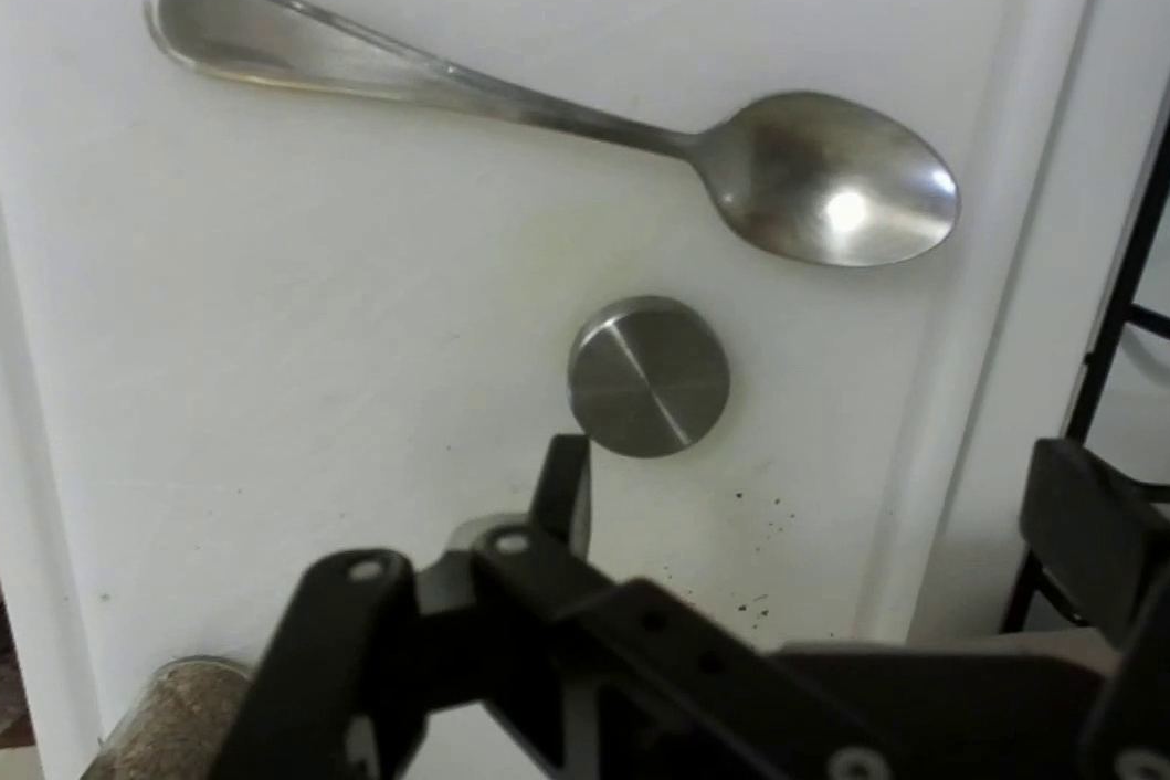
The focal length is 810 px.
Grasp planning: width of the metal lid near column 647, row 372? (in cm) 4.4
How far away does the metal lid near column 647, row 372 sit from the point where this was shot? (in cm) 21.8
